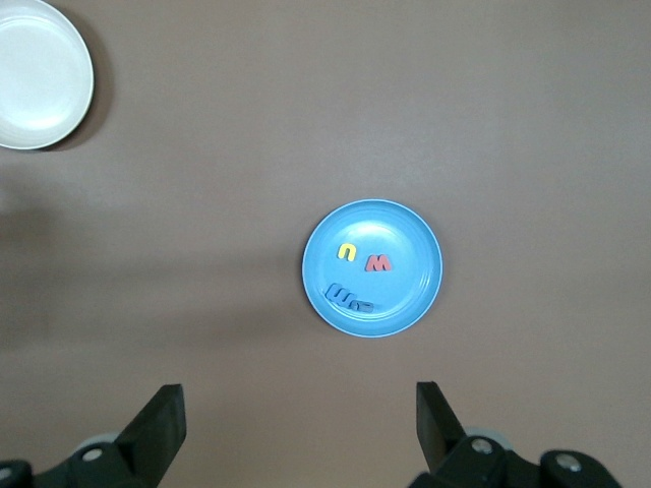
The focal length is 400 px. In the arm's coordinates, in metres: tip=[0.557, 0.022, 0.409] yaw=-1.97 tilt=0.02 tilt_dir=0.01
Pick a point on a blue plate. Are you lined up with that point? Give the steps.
Blue plate: pixel (371, 258)
Spot straight below the gripper: (320, 260)
Error right in the image ≈ 0.075 m
Error up in the image ≈ 0.001 m
Image right, in the arm's axes = (cos(yaw), sin(yaw)) = (cos(-1.97), sin(-1.97)) = (-0.389, -0.921)
Image up, in the arm's axes = (-sin(yaw), cos(yaw)) = (0.921, -0.389)
Move = error right * image right + error up * image up = 0.075 * (-0.389, -0.921) + 0.001 * (0.921, -0.389) = (-0.028, -0.069) m
New position = tip + move = (0.557, 0.022) + (-0.028, -0.069) = (0.529, -0.047) m
Distance to move = sqrt((-0.028)^2 + (-0.069)^2) = 0.074 m
Lined up (within 0.02 m)? 0.074 >= 0.02, so no
